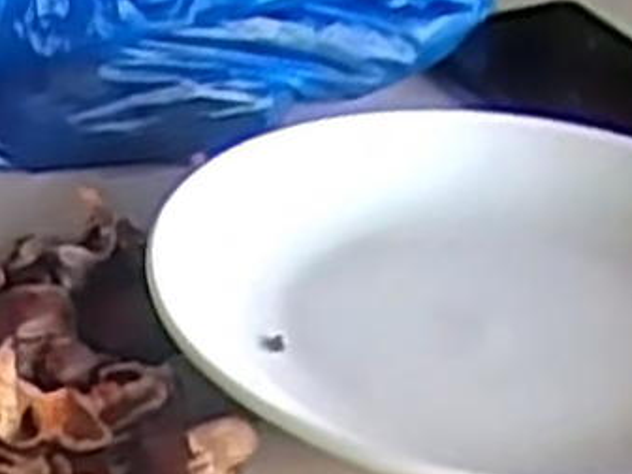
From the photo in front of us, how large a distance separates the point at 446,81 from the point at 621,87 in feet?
0.270

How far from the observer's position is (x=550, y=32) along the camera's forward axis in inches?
27.90

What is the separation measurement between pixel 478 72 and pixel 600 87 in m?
0.055

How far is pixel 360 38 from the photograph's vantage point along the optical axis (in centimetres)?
60.4

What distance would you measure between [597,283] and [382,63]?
0.575 ft

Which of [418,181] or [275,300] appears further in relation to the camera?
[418,181]

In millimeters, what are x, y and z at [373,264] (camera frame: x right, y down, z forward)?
(18, 9, 490)

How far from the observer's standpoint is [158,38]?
54.9cm

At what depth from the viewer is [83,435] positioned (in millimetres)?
393

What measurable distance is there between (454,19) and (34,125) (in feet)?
0.660

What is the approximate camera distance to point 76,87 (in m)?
0.530

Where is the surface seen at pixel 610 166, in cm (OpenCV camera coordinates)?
(9.7, -2.4, 52.0)

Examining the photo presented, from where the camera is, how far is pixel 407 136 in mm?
538

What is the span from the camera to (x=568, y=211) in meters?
0.504

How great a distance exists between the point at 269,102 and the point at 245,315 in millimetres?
149

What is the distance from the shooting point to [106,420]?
15.67 inches

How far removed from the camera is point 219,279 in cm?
45.6

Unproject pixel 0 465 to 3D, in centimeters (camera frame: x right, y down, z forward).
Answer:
(-8.1, 5.9, 37.8)

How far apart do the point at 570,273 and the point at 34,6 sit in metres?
0.205
